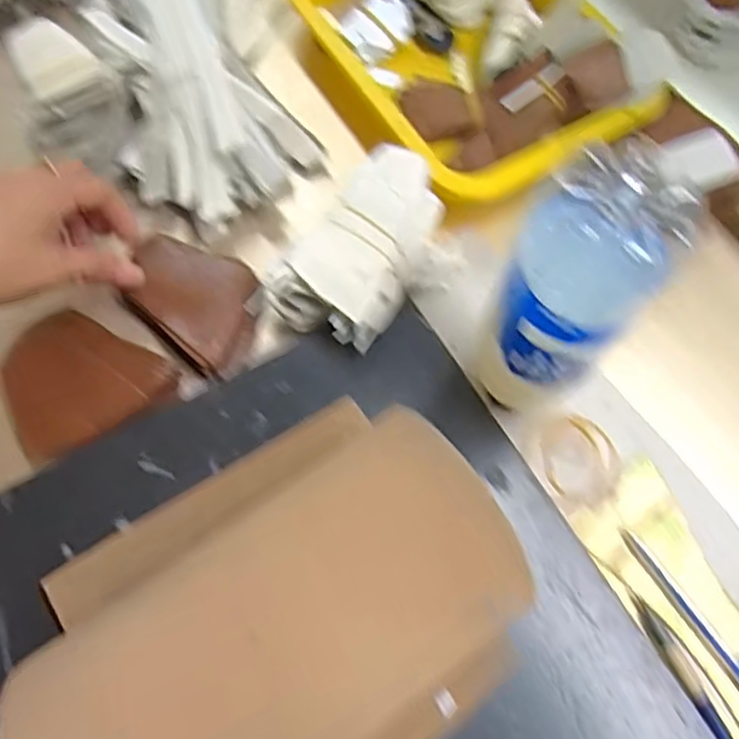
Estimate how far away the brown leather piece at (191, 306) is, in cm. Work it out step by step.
Opposite edges: (121, 293), (254, 339)
True size ≈ 9.0 cm
Apparent size = sqrt((254 - 121)^2 + (339 - 293)^2) = 141 px
Focal length ≈ 690 px
Distance = focal length * true size / apparent size = 690 * 9.0 / 141 = 44.0 cm
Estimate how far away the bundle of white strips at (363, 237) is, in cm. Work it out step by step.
Opposite edges: (422, 157), (281, 325)
True size ≈ 13.9 cm
Apparent size = sqrt((422 - 281)^2 + (325 - 157)^2) = 219 px
Distance = focal length * true size / apparent size = 690 * 13.9 / 219 = 43.8 cm
